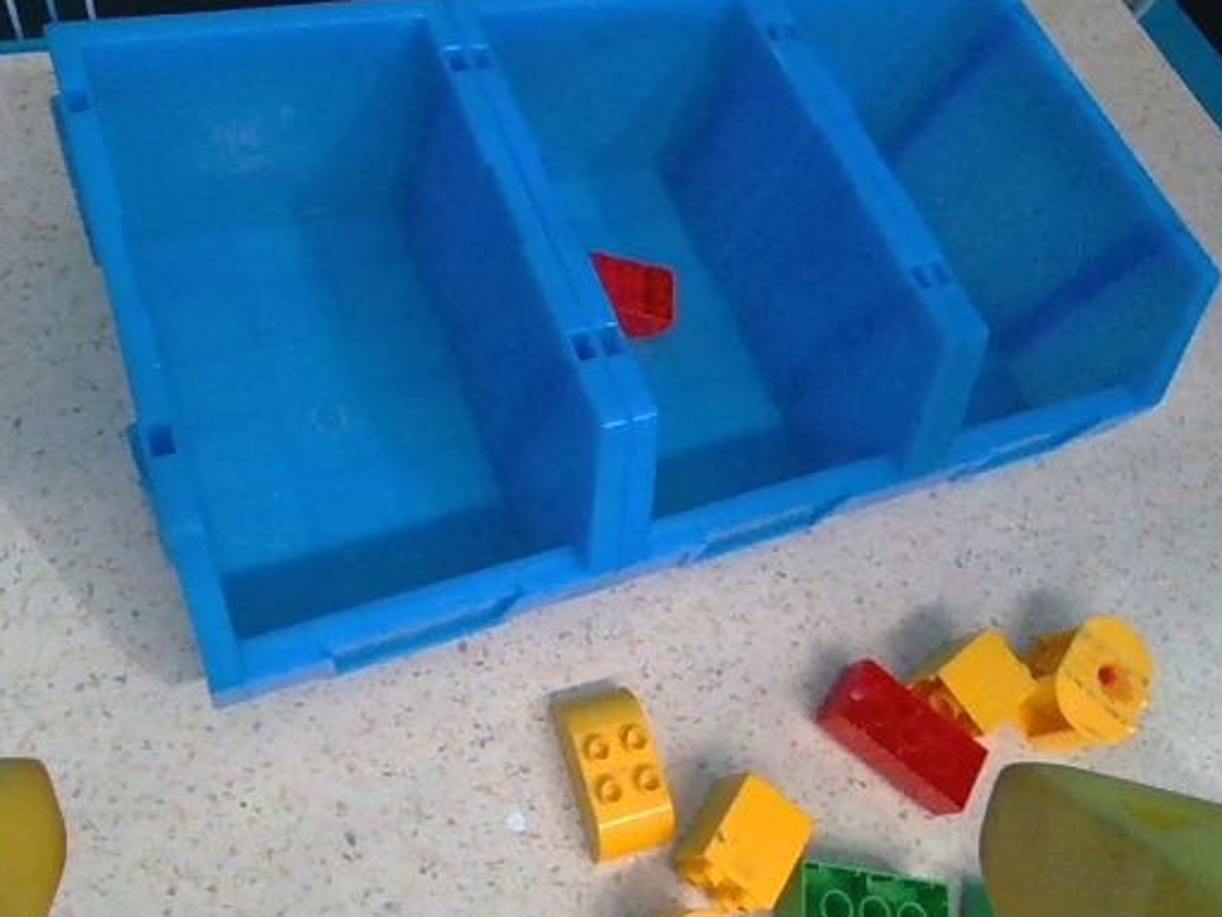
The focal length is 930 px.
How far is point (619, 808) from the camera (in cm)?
35.2
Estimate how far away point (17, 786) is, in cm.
8.7
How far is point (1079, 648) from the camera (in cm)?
41.1
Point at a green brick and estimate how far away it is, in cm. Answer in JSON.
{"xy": [834, 908], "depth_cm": 35.8}
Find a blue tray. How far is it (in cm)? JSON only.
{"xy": [404, 435], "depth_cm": 41.5}
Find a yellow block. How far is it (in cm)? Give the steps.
Pixel: (738, 848)
Edges: (697, 817), (791, 873)
Size in pixels = sqrt((791 - 697)^2 + (873 - 817)^2) = 109 px
Real size ≈ 3.9 cm
Depth = focal length * real size / size in pixels = 930 * 3.9 / 109 = 33.3 cm
